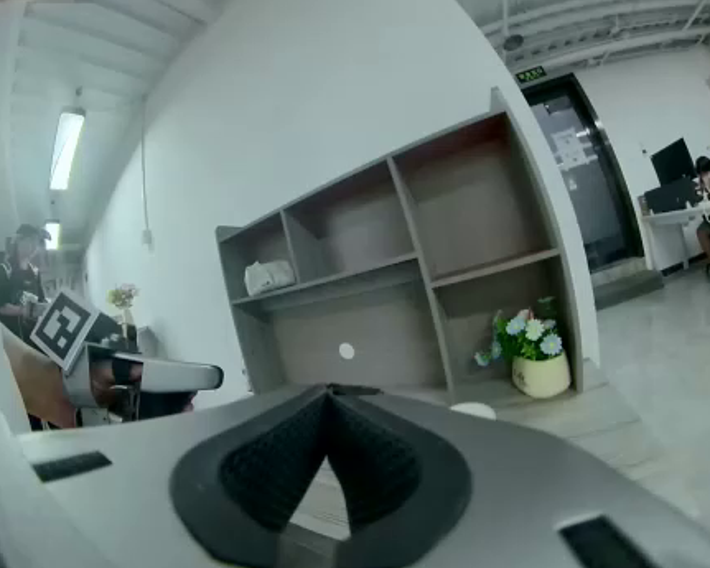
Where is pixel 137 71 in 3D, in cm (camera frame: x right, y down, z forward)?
(-160.4, -157.7, 103.0)

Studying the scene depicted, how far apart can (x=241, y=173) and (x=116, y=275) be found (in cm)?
221.0

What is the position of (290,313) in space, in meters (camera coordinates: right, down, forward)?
(-0.223, 0.106, 0.847)

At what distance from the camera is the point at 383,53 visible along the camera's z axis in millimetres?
571

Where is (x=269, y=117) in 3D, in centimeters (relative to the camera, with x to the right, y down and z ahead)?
(-31.6, -63.1, 78.0)

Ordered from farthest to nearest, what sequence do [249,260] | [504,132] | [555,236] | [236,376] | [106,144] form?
[106,144], [236,376], [249,260], [504,132], [555,236]

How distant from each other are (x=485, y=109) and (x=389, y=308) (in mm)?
581

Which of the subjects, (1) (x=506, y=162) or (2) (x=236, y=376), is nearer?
(1) (x=506, y=162)

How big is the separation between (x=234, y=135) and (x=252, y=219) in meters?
0.404

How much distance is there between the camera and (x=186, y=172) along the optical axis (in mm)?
1057

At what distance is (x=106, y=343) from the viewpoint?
178 mm

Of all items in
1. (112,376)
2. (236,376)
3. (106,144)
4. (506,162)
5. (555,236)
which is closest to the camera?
(112,376)

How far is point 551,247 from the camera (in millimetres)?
440

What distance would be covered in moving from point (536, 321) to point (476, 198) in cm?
30.8

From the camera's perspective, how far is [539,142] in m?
0.468

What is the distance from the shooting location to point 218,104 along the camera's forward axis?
90.0 centimetres

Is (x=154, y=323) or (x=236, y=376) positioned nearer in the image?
(x=236, y=376)

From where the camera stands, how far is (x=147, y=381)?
18.2cm

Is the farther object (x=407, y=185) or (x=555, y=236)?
(x=407, y=185)

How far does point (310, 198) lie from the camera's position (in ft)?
2.004

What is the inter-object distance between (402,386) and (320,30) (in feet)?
4.071

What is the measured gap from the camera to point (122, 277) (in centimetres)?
174.0

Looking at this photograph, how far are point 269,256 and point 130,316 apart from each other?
1362 mm
